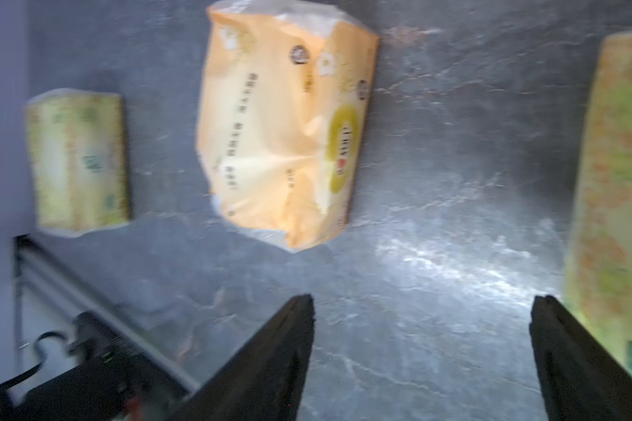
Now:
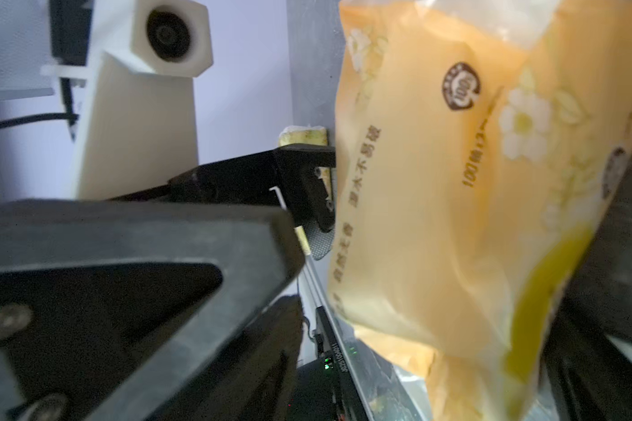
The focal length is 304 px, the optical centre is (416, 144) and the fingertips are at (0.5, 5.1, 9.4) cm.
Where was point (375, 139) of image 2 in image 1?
[255, 79]
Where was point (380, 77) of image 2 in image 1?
[253, 51]
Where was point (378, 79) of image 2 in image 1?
[251, 52]
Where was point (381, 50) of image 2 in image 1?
[250, 38]
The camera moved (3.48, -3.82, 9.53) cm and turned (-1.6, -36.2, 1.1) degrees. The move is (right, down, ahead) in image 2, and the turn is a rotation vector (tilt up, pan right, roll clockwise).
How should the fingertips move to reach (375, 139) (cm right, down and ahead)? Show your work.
Match in image 1: (255, 79)
Lens distortion: small
Without the rotation = (255, 79) rotated by (1.6, 36.2, -1.1) degrees = (459, 78)
Disparity in x = 459 - 375 = 84 px
Pixels from centre = 459 - 416 = 43 px
Depth = (focal length * move right - pixels from centre * move ahead) / disparity = (304 * 3.48 - 43 * 9.53) / 84 = (1057.92 - 409.79) / 84 = 648.13 / 84 = 7.7 cm
Right of the camera = (x - centre x) * depth / focal length = (375 - 416) * 7.7 / 304 = -1.0 cm
Down from the camera = (y - centre y) * depth / focal length = (139 - 144) * 7.7 / 304 = -0.1 cm
Offset = (right, down, depth) - fingertips = (-1.0, -0.1, 7.7) - (0.5, 5.1, 9.4) = (-1.5, -5.2, -1.7) cm
Between the fingers? no
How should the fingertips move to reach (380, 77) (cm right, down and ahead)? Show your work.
Match in image 1: (253, 51)
Lens distortion: small
Without the rotation = (253, 51) rotated by (1.6, 36.2, -1.1) degrees = (457, 53)
Disparity in x = 457 - 380 = 77 px
Pixels from centre = 457 - 416 = 41 px
Depth = (focal length * move right - pixels from centre * move ahead) / disparity = (304 * 3.48 - 41 * 9.53) / 77 = (1057.92 - 390.73) / 77 = 667.19 / 77 = 8.7 cm
Right of the camera = (x - centre x) * depth / focal length = (380 - 416) * 8.7 / 304 = -1.0 cm
Down from the camera = (y - centre y) * depth / focal length = (77 - 144) * 8.7 / 304 = -1.9 cm
Offset = (right, down, depth) - fingertips = (-1.0, -1.9, 8.7) - (0.5, 5.1, 9.4) = (-1.5, -7.0, -0.7) cm
Between the fingers? no
